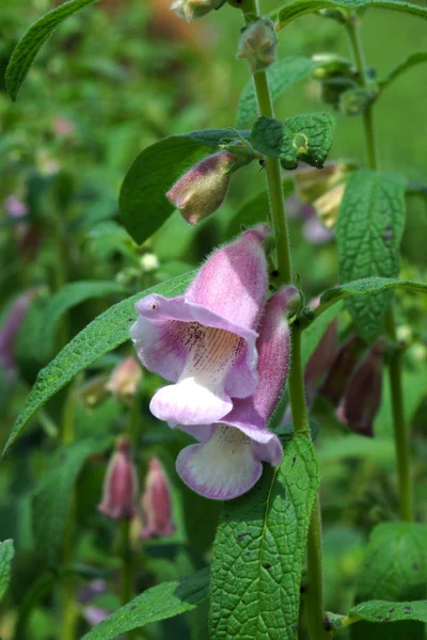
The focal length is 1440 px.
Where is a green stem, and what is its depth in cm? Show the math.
Pixel: (389, 319)
Edges: (350, 16), (410, 520)
Size in pixels = √((410 - 350)² + (520 - 16)²) = 508 px
True size ≈ 13.3 cm
Distance from the camera = focal length · true size / size in pixels = 1440 · 13.3 / 508 = 37.7 cm
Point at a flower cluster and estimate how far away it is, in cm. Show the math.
Pixel: (220, 366)
Edges: (216, 498), (224, 246)
Size in pixels = √((224 - 216)² + (498 - 246)²) = 252 px
True size ≈ 4.8 cm
Distance from the camera = focal length · true size / size in pixels = 1440 · 4.8 / 252 = 27.4 cm
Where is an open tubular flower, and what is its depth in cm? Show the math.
Pixel: (244, 422)
Edges: (210, 497), (296, 290)
Size in pixels = √((296 - 210)² + (497 - 290)²) = 224 px
True size ≈ 4.3 cm
Distance from the camera = focal length · true size / size in pixels = 1440 · 4.3 / 224 = 27.6 cm
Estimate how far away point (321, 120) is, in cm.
28.0
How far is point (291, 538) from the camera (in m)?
0.271
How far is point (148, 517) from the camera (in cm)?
41.1
